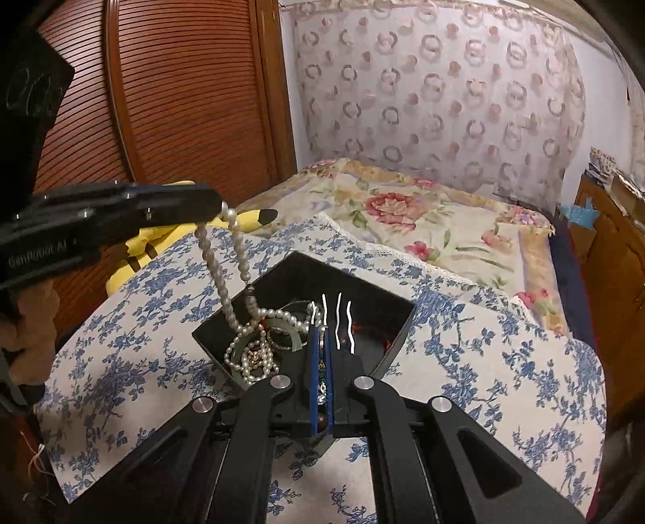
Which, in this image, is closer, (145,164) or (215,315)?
(215,315)

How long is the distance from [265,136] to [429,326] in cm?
120.2

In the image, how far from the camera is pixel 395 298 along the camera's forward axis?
0.19m

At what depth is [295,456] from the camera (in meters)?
0.15

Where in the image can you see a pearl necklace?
(225, 300)

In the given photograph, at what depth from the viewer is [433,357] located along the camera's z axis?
202 mm

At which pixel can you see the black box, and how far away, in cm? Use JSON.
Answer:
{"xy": [397, 310], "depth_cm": 19.0}

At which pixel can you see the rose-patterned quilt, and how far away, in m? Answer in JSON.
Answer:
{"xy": [403, 210], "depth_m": 0.958}

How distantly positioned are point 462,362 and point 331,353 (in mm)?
168

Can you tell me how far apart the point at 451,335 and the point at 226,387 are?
21.9 centimetres

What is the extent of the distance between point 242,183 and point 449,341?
1104 millimetres

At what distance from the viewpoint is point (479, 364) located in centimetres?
18.7

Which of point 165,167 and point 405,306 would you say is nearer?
point 405,306

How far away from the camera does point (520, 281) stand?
1.963ft

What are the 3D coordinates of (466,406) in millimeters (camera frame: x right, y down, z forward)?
(122, 113, 160)

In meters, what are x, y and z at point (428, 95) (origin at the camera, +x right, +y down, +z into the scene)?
(0.764, -1.259, 1.317)

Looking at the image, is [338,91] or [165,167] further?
[338,91]

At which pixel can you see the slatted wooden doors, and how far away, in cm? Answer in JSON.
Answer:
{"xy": [182, 101], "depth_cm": 64.0}

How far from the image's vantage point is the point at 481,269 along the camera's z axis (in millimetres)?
666

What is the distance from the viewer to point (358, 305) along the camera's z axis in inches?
8.47

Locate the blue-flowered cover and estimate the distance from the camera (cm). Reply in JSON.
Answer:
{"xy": [504, 363], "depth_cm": 18.1}

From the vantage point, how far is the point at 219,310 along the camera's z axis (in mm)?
190
